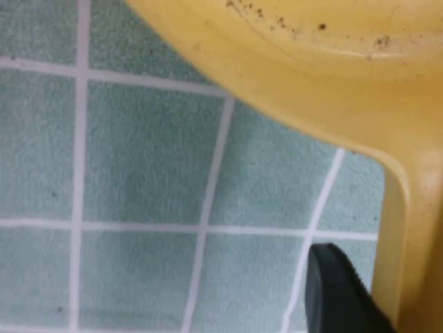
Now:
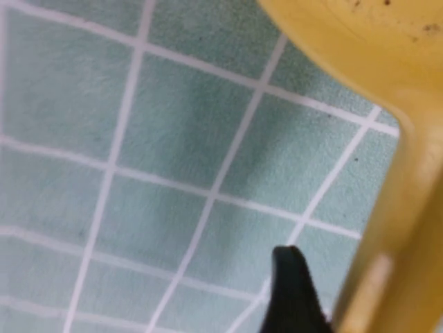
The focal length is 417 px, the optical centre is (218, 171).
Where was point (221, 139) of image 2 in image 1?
[199, 162]
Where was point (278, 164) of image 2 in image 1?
[269, 177]
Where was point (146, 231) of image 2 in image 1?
[135, 289]
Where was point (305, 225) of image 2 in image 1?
[313, 238]
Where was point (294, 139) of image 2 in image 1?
[281, 144]
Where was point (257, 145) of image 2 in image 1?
[240, 160]
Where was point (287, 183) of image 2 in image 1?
[283, 196]
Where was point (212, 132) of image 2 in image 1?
[187, 156]
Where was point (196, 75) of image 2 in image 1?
[154, 95]
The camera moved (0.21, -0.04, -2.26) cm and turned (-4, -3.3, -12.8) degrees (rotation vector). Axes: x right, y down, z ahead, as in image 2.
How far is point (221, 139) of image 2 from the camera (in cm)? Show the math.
In image 1: (199, 162)
Lens distortion: small
Corrected for the turn = (199, 162) rotated by (4, 3.3, 12.8) degrees = (229, 132)
Parallax in x = 229 − 221 = 8 px, too small to triangulate
Estimated depth ≈ 15.4 cm
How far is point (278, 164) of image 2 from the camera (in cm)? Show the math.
In image 1: (269, 177)
Lens distortion: small
Corrected for the turn = (269, 177) rotated by (4, 3.3, 12.8) degrees = (294, 162)
Parallax in x = 294 − 278 = 16 px
Pixels from centre = 294 − 218 = 76 px
Depth = (focal length × move right − pixels from centre × move ahead) / parallax = (417 × 0.21 − 76 × (-2.26)) / 16 = (87.57 − (-171.76)) / 16 = 259.33 / 16 = 16.2 cm
